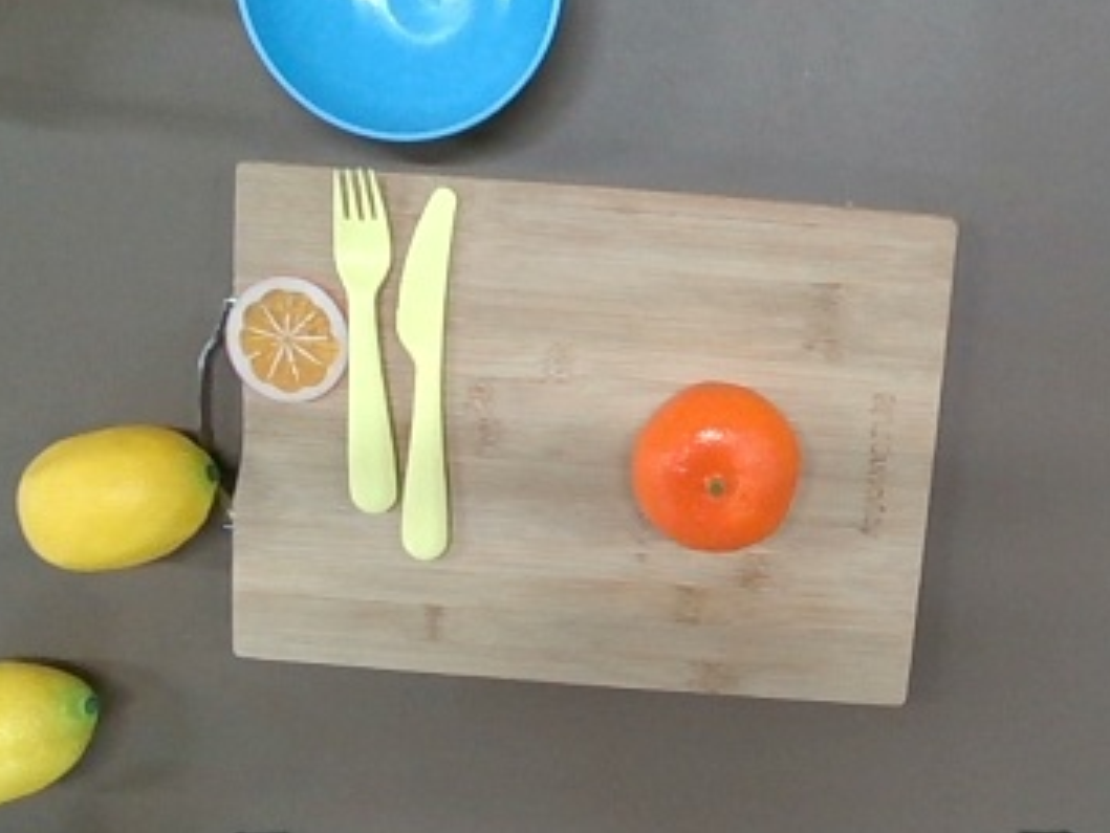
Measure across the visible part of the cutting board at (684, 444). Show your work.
Real size ≈ 32.6 cm
Endpoints: (242, 407), (932, 465)
Size in pixels = √((932 − 242)² + (465 − 407)²) = 692 px
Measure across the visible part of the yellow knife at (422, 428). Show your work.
Real size ≈ 16.6 cm
Endpoints: (420, 558), (427, 206)
Size in pixels = √((427 − 420)² + (558 − 206)²) = 352 px
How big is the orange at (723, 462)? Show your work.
Real size ≈ 7.4 cm
Endpoints: (657, 528), (778, 408)
Size in pixels = √((778 − 657)² + (528 − 408)²) = 170 px
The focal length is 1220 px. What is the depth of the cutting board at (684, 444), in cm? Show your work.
Distance = focal length × real size / size in pixels = 1220 × 32.6 / 692 = 57.5 cm
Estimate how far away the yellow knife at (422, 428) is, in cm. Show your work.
Distance = focal length × real size / size in pixels = 1220 × 16.6 / 352 = 57.5 cm
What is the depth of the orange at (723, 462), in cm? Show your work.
Distance = focal length × real size / size in pixels = 1220 × 7.4 / 170 = 53.1 cm
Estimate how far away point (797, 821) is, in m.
0.62
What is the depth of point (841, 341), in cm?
56.8
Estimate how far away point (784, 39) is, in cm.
55.7
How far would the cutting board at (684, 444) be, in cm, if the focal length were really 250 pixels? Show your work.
Distance = focal length × real size / size in pixels = 250 × 32.6 / 692 = 11.8 cm
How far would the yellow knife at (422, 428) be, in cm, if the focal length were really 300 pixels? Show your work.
Distance = focal length × real size / size in pixels = 300 × 16.6 / 352 = 14.1 cm
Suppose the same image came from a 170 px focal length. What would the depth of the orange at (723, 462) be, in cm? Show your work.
Distance = focal length × real size / size in pixels = 170 × 7.4 / 170 = 7.4 cm
